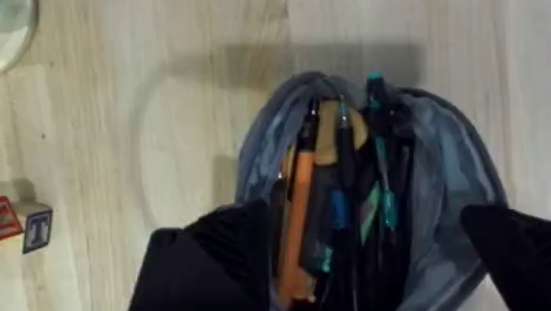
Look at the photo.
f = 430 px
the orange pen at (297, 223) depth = 0.260 m
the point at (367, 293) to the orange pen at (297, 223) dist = 0.060 m
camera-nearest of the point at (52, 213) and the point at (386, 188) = the point at (386, 188)
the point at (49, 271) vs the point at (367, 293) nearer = the point at (367, 293)
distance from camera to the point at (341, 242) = 0.257 m
